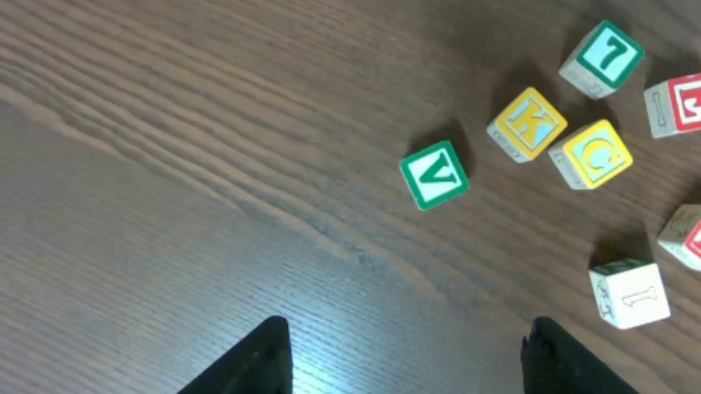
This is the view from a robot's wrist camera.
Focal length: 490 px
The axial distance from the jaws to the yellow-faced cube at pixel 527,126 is 18.4 centimetres.
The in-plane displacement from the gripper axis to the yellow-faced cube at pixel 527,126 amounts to 6.8 centimetres right and 2.5 centimetres down.
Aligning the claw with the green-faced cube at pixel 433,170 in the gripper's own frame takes 1.6 centimetres right and 4.6 centimetres down.
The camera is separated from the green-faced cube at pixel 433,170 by 26.9 centimetres.
